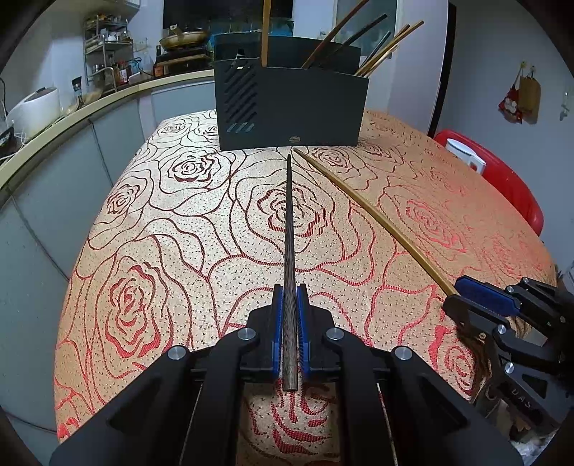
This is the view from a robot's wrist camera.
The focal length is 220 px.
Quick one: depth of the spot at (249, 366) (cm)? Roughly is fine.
7 cm
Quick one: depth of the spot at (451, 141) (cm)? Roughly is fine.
60 cm
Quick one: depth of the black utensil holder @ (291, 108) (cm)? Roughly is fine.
25 cm
